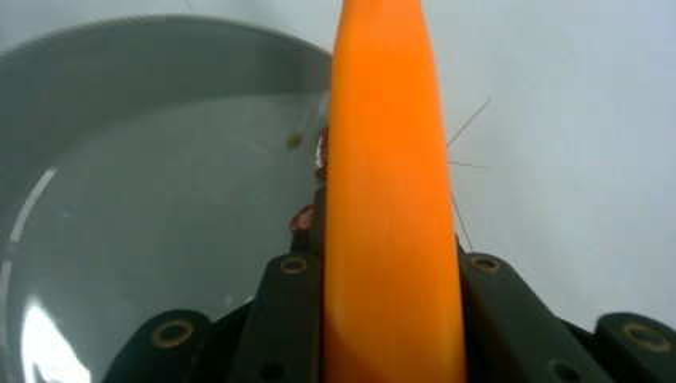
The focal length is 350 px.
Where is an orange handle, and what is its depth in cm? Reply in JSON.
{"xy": [393, 315], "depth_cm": 6.4}
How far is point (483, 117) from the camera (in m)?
0.151
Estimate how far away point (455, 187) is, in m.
0.141
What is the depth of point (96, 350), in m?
0.125
